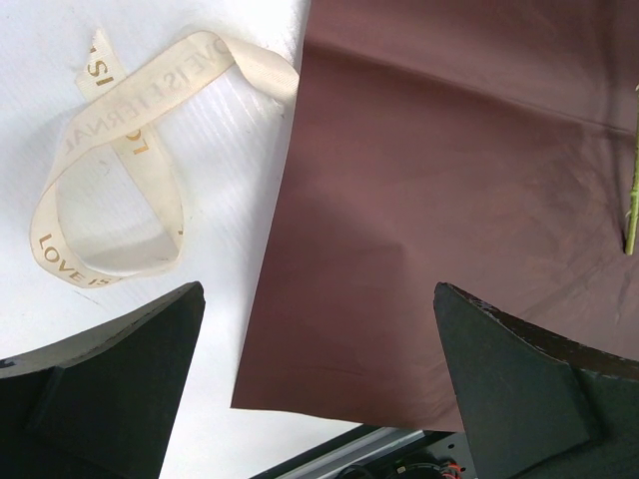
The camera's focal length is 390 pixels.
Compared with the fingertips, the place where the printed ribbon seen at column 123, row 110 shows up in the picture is higher.
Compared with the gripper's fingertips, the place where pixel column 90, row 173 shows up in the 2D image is higher.
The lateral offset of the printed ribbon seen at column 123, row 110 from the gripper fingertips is 10 centimeters left.
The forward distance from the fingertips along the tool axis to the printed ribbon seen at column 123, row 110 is 10 centimeters.
